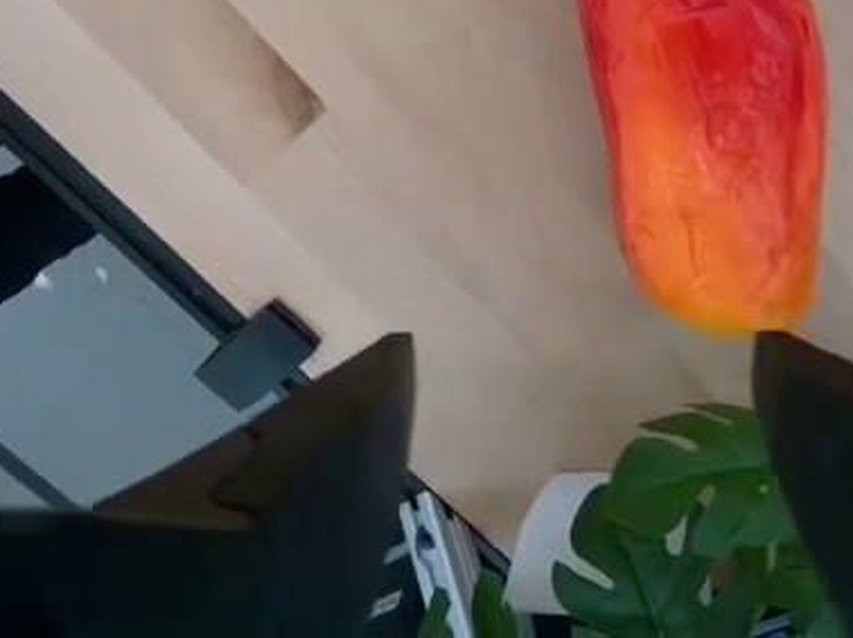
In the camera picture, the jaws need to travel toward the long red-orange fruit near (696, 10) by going up.
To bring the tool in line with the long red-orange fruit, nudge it right.
